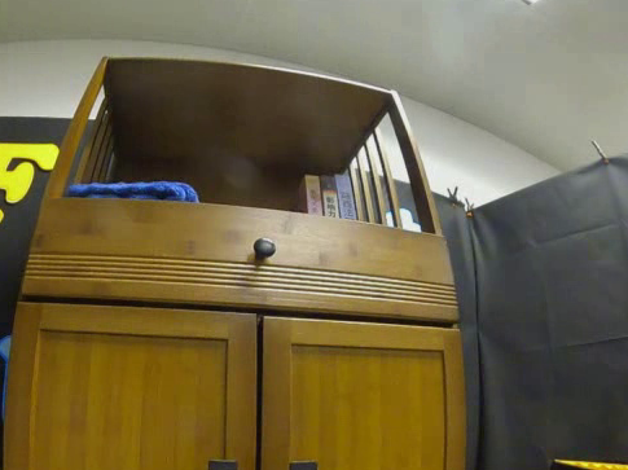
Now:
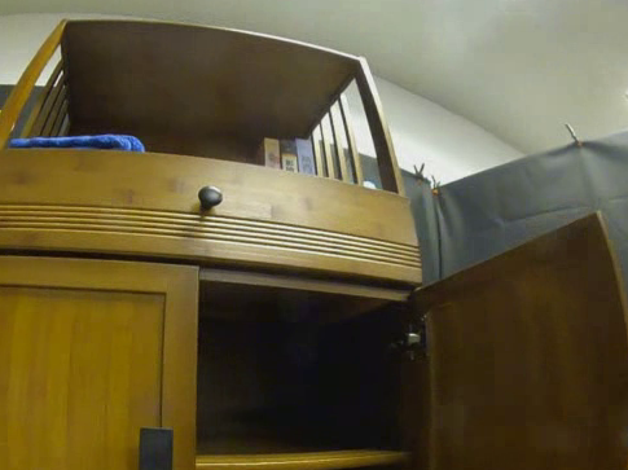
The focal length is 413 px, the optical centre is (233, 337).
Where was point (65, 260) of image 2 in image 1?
[135, 309]
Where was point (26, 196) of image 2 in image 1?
[93, 246]
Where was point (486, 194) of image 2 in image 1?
[518, 216]
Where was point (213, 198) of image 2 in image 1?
[266, 249]
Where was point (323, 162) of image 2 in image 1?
[361, 197]
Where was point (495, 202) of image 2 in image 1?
[527, 224]
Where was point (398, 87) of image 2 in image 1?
[427, 107]
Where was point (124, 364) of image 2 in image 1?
[193, 403]
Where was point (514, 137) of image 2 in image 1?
[542, 150]
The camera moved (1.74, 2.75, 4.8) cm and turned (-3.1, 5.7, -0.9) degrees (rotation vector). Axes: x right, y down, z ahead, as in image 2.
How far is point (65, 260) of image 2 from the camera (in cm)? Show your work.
In image 1: (135, 309)
Lens distortion: too large to triangulate
Depth ~ 39.4 cm
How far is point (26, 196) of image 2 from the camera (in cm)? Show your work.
In image 1: (93, 246)
Lens distortion: too large to triangulate
Depth ~ 39.9 cm
